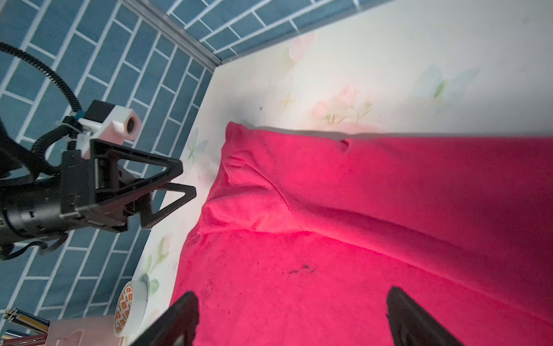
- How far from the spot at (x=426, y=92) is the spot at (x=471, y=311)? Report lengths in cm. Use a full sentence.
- The real-world distance between the spot at (x=471, y=311) and the spot at (x=426, y=92) is approximately 16.4 centimetres.
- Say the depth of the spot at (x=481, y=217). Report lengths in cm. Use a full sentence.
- The spot at (x=481, y=217) lies at roughly 13.1 centimetres from the camera.
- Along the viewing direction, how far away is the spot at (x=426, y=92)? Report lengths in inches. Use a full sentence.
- The spot at (x=426, y=92) is at a depth of 7.3 inches.
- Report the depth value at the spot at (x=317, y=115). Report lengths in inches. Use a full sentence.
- The distance from the camera to the spot at (x=317, y=115) is 10.6 inches.
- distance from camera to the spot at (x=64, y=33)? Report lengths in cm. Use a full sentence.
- Along the camera's viewing axis, the spot at (x=64, y=33) is 44.2 centimetres out.
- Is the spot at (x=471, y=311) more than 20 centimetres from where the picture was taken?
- No.
